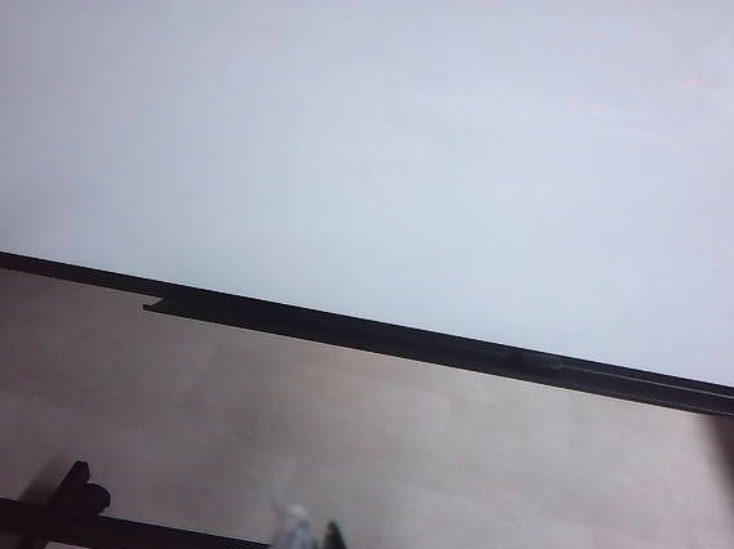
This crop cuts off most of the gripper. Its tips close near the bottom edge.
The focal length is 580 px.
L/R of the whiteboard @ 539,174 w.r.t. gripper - Right
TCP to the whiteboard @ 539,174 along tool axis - 343 mm
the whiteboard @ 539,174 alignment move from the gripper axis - Right: 123 mm, down: 36 mm
